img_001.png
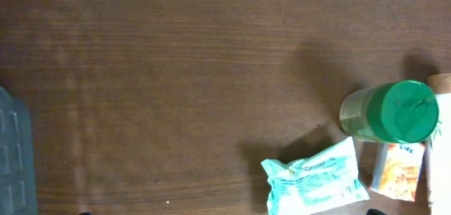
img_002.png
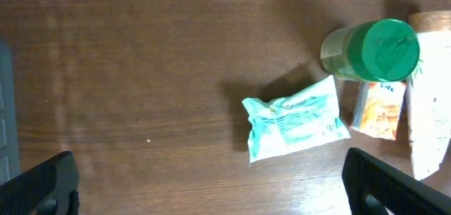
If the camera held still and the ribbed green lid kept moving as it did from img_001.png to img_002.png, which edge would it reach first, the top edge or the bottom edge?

The top edge

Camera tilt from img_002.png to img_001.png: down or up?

Up

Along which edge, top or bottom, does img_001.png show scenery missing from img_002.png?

Top

